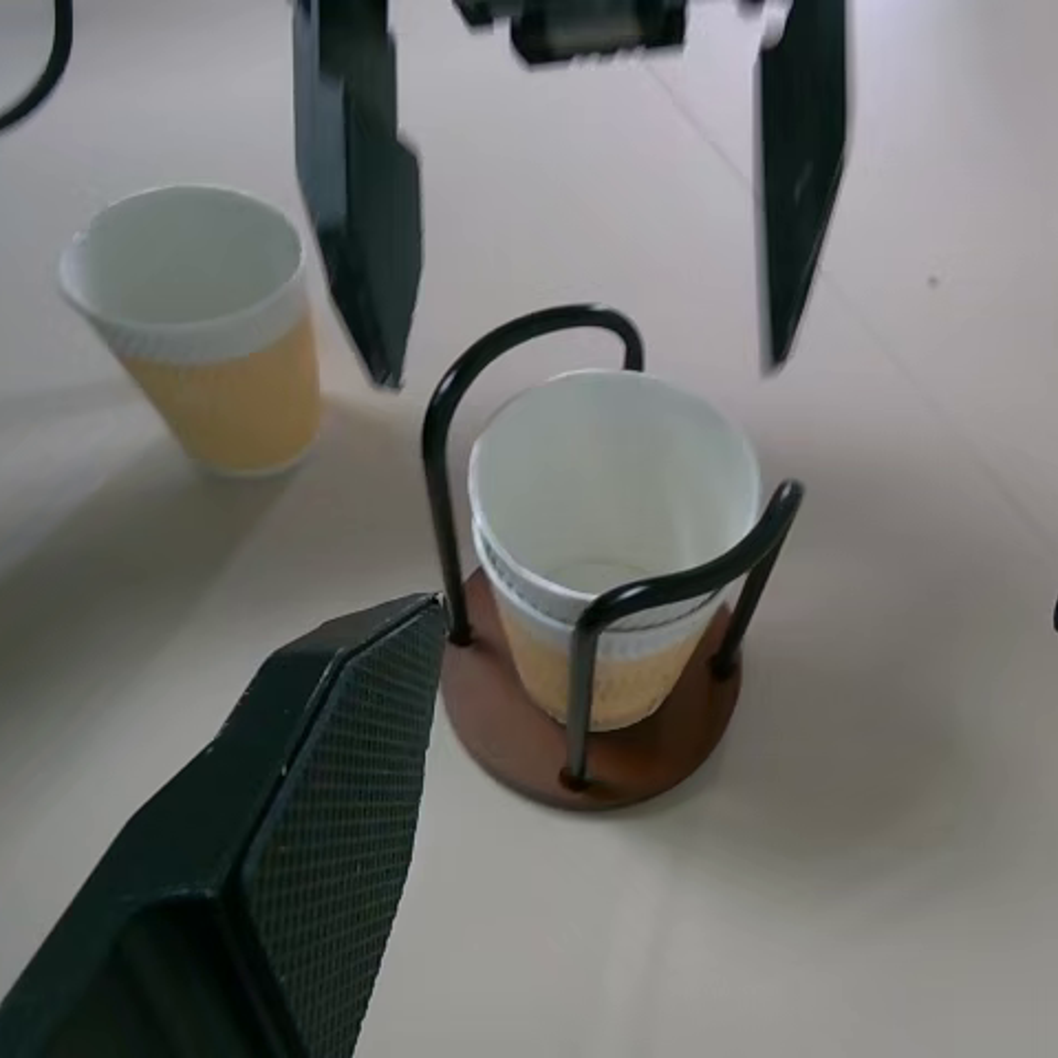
The cup stays where it is. Does the holder @ x=576, y=770 need to be moved left or right to reach it?
A. right B. left
B.
Judging by the image, which way, down or up, should the holder @ x=576, y=770 go to reach the cup?
A. down B. up
B.
Can you tell me if the cup is too wide for a gripper that opens to 11 cm?
A. Yes B. No
B.
